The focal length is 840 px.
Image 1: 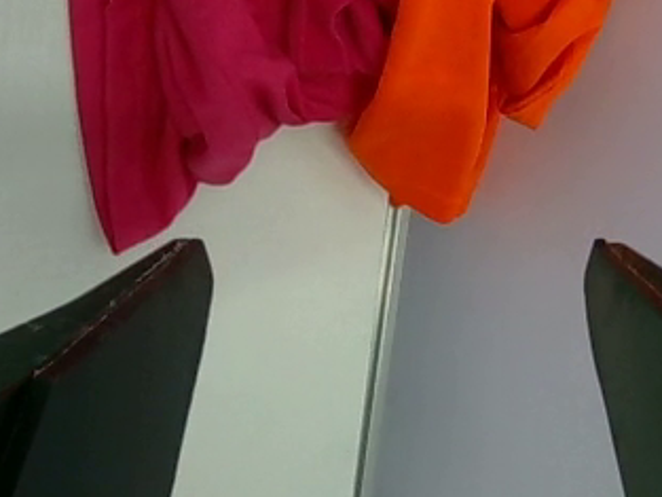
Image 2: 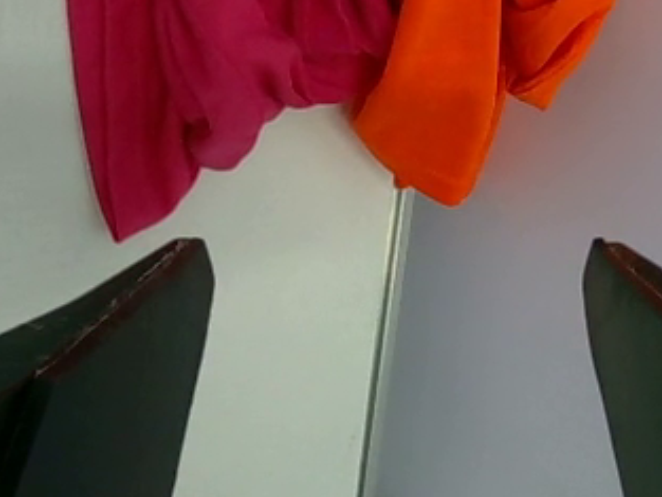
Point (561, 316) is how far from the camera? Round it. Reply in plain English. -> About 0.45 m from the camera.
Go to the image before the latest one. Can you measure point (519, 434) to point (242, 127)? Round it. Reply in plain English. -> My estimate is 0.26 m.
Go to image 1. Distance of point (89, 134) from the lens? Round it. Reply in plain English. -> The depth is 0.32 m.
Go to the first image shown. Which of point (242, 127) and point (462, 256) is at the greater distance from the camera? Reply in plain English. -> Point (462, 256), by depth.
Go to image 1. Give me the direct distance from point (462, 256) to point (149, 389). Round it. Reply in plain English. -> That's roughly 0.38 m.
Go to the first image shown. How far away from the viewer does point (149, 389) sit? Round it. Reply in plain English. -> It's roughly 0.12 m from the lens.
